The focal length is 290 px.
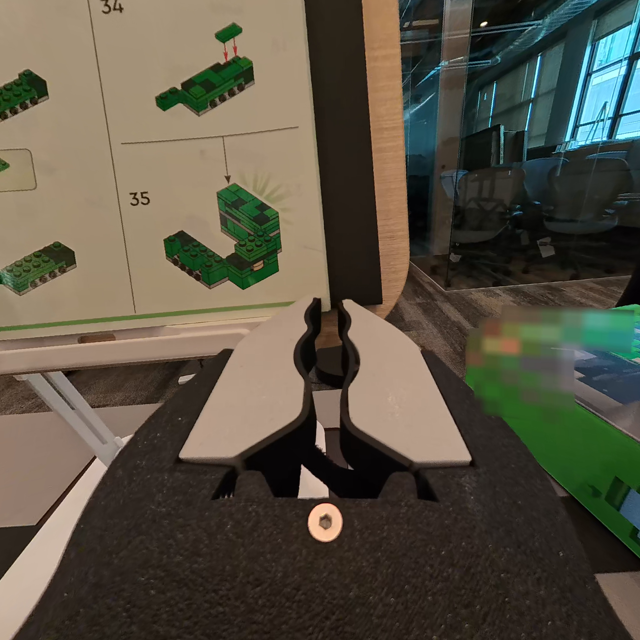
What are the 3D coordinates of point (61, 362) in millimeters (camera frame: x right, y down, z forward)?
(-122, 20, 141)

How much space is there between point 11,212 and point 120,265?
0.178 ft

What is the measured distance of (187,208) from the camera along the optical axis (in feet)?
0.466

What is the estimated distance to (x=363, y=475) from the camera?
0.242ft

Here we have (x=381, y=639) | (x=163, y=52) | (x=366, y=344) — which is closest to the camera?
(x=381, y=639)

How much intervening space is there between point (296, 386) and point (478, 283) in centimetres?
286.0

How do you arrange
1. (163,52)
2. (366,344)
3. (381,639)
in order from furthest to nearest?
(163,52)
(366,344)
(381,639)

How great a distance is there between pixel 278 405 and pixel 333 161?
0.119 m

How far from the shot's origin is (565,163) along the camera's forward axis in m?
2.708

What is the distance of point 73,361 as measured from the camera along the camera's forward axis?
0.460 ft

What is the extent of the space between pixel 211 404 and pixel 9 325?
14.4 centimetres

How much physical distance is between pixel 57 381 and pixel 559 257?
3.585m

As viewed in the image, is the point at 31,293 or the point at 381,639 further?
the point at 31,293

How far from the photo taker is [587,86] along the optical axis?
391.0 cm

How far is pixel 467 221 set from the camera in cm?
265.1

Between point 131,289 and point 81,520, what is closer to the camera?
point 81,520

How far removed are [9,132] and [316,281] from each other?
6.18 inches

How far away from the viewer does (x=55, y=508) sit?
0.828 ft

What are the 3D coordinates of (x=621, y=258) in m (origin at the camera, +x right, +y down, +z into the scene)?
(2.721, -0.557, 2.525)

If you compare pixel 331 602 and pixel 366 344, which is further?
pixel 366 344

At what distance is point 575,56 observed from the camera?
12.392 feet

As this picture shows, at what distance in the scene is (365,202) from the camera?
0.141 metres

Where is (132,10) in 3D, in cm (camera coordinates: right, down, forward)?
(-8.4, -13.9, 13.4)
